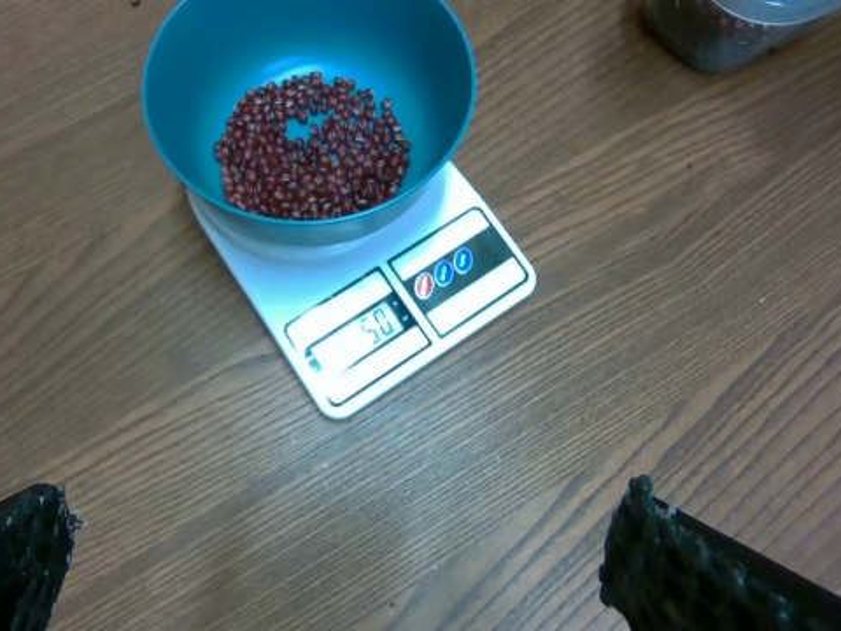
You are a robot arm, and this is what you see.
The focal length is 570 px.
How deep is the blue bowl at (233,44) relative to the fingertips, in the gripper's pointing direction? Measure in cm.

29.2 centimetres

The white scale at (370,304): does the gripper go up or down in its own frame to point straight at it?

down

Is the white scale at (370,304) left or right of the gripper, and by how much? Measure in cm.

1.4 centimetres to the right

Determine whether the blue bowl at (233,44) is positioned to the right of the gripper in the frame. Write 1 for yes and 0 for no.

0

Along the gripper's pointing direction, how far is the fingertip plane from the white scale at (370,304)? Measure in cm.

23.0 centimetres

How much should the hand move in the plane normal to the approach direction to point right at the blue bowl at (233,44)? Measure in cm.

6.5 centimetres to the left, 6.9 centimetres up

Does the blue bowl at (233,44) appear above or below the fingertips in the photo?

above

